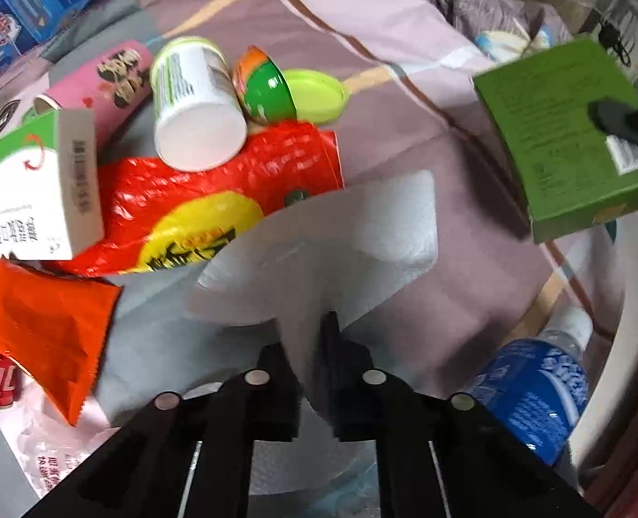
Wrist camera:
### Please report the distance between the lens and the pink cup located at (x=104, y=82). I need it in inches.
4.7 inches.

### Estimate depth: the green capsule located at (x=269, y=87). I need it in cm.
13.4 centimetres.

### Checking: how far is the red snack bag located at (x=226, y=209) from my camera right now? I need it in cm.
14.5 centimetres.

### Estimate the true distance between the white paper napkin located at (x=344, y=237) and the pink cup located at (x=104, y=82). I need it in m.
0.180 metres.

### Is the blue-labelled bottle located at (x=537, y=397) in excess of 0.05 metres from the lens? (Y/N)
Y.

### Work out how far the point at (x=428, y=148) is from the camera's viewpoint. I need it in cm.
17.3 centimetres.

